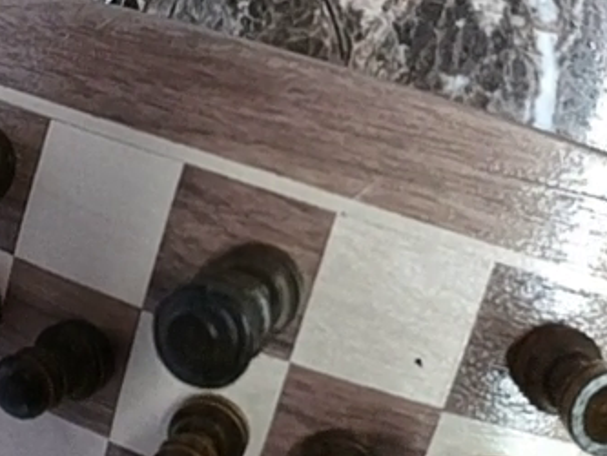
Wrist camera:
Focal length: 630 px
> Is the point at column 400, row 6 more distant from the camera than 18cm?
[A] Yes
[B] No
B
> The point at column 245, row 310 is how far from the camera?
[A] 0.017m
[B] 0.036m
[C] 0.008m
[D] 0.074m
D
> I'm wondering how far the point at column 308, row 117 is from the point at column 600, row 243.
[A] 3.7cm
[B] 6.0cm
B
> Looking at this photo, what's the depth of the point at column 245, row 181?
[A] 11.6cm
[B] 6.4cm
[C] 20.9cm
A
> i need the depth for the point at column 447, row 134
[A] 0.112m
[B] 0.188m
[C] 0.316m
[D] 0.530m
A
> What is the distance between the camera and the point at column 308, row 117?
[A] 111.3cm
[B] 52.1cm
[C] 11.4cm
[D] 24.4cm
C
